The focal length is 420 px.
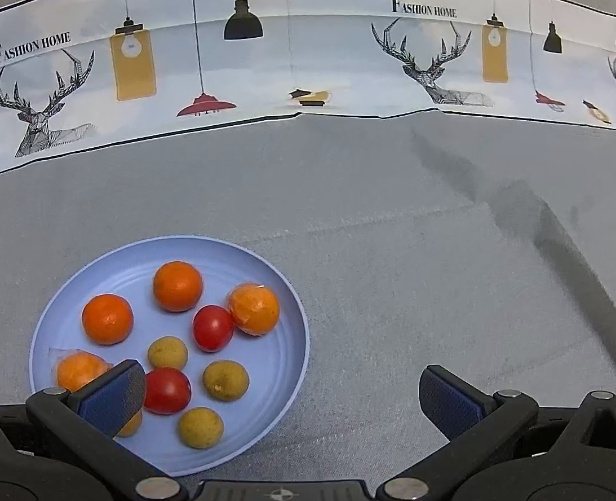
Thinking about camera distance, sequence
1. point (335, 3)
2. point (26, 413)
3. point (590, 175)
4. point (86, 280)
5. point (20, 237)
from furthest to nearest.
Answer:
point (335, 3), point (590, 175), point (20, 237), point (86, 280), point (26, 413)

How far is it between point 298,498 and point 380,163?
451 mm

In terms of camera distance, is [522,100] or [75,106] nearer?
[75,106]

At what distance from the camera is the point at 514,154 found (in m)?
0.522

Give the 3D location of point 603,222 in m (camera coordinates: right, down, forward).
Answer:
(0.372, -0.039, 0.435)

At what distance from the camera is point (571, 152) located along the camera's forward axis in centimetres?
55.5

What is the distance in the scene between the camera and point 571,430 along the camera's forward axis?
0.217 ft

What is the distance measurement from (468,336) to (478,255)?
0.098m

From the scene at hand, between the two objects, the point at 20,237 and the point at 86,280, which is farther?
the point at 20,237

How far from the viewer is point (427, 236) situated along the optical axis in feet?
1.306

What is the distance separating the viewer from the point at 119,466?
0.059 m

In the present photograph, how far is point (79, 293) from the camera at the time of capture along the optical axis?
0.999 ft

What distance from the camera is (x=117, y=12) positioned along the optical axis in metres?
0.504

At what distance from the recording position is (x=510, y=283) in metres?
0.359

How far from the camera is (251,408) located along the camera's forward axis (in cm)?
25.7

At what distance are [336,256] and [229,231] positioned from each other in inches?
4.02

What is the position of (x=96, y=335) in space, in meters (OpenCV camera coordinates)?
(-0.154, 0.062, 0.276)

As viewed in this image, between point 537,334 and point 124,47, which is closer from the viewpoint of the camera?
point 537,334

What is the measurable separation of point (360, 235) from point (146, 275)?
19.6cm

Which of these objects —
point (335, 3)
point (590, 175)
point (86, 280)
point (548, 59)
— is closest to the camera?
point (86, 280)

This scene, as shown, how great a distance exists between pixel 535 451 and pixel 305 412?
0.207 m

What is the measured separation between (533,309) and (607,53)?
2.707 ft

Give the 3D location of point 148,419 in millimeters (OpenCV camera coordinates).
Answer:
(-103, 110, 245)
